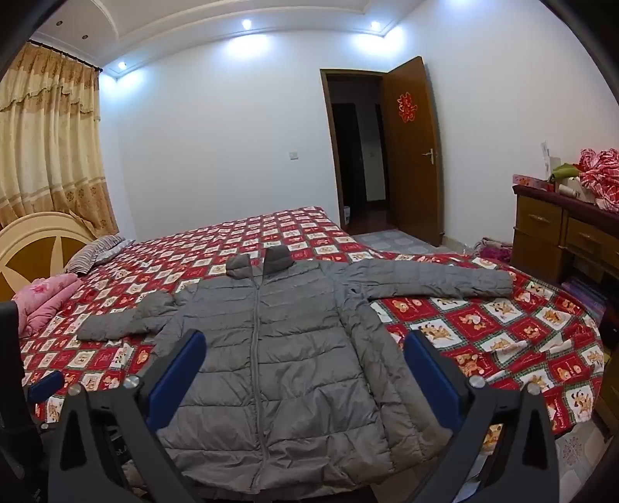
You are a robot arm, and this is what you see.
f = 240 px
Prompt: How far into the scene is pixel (211, 129), counting from the camera?
Response: Pixel (211, 129) sits about 2.01 meters away.

Prompt: Estimate the distance that separates pixel (225, 209) and pixel (247, 324).
Response: Roughly 2.15 meters in a straight line.

Prompt: depth from camera for pixel (303, 276)
Response: Approximately 0.61 meters.

Prompt: How far from the camera would you say pixel (447, 204) is?
Response: About 1.95 meters from the camera.

Prompt: From the camera's point of view, is pixel (247, 324) or pixel (225, 209) farther away?
Response: Looks like pixel (225, 209).

Prompt: Of the two, pixel (478, 141) and pixel (292, 314), which is closest to the camera?
Response: Going with pixel (292, 314).

